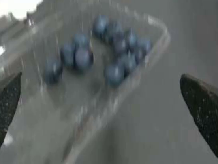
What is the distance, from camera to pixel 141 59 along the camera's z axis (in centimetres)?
20.2

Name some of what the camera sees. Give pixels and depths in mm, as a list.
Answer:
- takeout container (51, 72): 183 mm

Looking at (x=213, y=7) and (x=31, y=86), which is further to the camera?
(x=213, y=7)

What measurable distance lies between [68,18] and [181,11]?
0.179 m

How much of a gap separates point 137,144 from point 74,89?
71 mm

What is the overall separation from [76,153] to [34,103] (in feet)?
0.175

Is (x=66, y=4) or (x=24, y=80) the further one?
(x=66, y=4)

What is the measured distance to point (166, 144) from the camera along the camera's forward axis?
0.593 ft

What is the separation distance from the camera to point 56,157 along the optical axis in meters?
0.151

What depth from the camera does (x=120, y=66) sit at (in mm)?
185

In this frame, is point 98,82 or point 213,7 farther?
point 213,7

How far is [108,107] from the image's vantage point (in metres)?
0.187

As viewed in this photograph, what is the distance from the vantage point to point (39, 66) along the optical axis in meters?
0.196

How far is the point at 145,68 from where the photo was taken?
0.227 meters

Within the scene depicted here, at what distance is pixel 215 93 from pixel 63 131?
11.5cm

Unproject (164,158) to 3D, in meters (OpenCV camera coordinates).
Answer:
(0.046, 0.049, 0.173)

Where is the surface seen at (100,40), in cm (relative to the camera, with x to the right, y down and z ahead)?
(-1.2, -3.8, 23.5)

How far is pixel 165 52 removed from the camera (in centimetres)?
24.9
